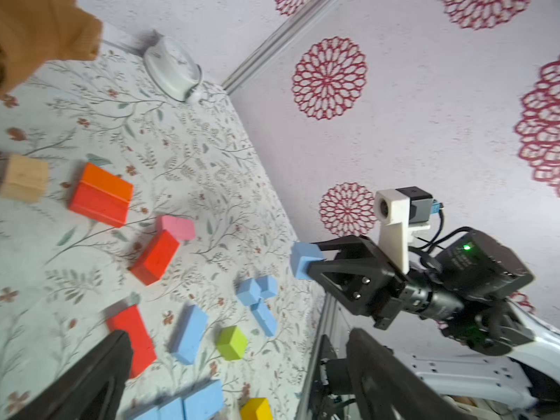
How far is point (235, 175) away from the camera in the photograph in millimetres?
539

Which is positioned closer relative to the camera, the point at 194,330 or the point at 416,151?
the point at 194,330

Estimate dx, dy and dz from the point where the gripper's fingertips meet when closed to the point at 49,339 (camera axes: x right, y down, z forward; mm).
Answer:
(-178, 53, 76)

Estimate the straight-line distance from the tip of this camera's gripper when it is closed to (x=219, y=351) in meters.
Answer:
0.269

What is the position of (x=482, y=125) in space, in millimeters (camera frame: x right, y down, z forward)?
(470, -188, 634)

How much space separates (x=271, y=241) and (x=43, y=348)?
435mm

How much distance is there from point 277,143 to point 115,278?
66.4 centimetres

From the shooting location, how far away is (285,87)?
0.763 meters

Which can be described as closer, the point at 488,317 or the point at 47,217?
the point at 47,217

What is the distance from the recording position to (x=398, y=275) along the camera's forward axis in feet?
0.901

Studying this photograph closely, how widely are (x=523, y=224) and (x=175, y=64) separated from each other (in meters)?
0.848

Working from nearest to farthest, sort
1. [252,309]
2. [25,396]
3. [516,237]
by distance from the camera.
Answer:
[25,396], [252,309], [516,237]

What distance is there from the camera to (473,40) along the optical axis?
0.610 metres

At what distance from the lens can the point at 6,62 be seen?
0.477 feet

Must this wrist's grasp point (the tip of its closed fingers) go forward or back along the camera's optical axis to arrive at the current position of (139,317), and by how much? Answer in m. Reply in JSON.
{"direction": "forward", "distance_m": 0.138}

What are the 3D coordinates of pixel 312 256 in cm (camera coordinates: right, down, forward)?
(3.3, 4.8, 27.0)

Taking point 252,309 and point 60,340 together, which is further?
point 252,309

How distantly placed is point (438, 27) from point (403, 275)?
0.638 m

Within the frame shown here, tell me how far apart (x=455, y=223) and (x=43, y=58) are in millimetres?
848

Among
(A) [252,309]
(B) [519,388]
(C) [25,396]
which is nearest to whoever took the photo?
(C) [25,396]

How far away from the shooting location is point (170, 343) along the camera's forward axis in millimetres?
261

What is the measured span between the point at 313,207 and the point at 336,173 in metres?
0.127

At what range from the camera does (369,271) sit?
267 millimetres

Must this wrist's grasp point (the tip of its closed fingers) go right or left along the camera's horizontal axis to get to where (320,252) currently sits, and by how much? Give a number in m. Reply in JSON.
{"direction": "right", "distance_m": 0.058}

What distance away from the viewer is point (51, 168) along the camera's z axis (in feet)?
0.707

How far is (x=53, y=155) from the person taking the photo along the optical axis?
22.0cm

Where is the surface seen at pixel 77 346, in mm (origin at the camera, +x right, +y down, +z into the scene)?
(-180, 114, 185)
